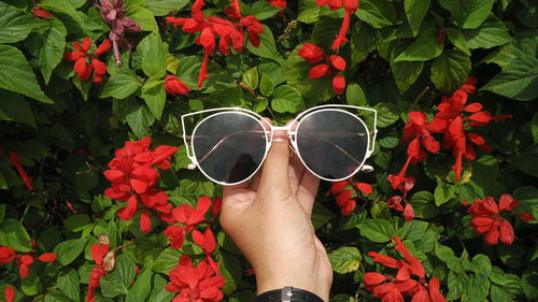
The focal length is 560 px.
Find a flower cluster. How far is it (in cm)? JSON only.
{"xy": [449, 130], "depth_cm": 44.2}
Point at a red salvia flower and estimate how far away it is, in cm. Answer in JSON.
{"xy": [139, 180], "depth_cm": 40.3}
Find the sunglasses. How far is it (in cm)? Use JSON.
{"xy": [254, 138], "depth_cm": 42.5}
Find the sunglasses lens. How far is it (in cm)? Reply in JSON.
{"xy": [229, 146], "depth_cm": 43.2}
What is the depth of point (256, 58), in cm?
48.8
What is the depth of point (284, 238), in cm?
39.8
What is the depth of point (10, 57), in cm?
40.8
